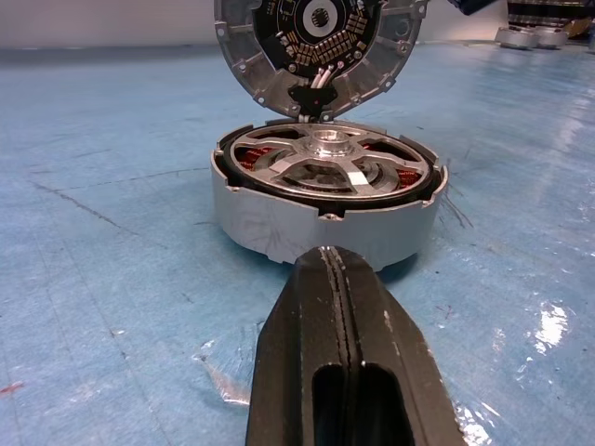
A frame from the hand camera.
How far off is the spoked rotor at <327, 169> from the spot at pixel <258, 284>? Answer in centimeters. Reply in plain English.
About 4.9 cm, straight-line.
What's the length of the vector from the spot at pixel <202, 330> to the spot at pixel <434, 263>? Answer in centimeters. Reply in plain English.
Around 9.5 cm, point to point.
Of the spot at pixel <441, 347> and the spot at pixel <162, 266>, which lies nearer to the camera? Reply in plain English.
The spot at pixel <441, 347> is in front.
